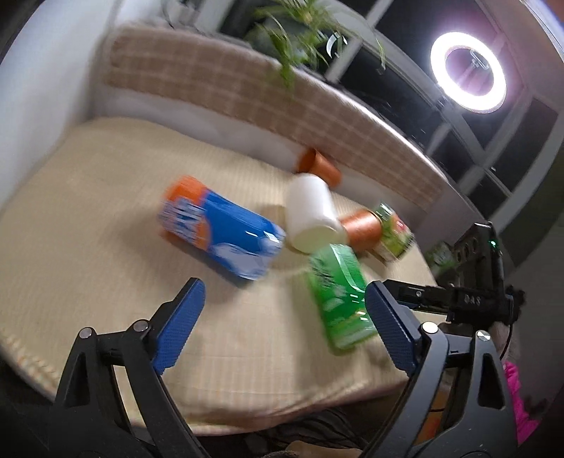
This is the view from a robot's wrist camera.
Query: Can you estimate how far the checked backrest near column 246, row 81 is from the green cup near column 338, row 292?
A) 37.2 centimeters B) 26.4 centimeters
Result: A
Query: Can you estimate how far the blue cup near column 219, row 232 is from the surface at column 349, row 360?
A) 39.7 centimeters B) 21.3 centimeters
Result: B
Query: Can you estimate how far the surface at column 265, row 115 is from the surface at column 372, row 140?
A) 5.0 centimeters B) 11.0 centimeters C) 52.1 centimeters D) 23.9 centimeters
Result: D
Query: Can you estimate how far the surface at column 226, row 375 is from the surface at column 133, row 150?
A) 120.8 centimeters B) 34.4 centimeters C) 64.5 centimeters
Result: B
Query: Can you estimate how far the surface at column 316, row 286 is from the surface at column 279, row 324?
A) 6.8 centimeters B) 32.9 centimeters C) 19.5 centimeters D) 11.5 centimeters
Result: A
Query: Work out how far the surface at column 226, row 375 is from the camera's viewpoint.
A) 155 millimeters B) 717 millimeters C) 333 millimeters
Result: A
